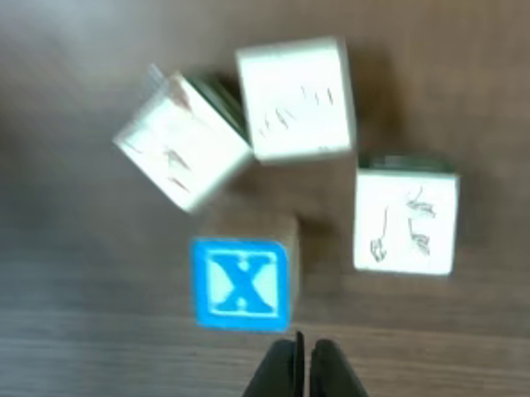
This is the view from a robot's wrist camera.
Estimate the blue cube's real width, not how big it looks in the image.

0.030 meters

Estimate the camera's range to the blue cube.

0.175 meters

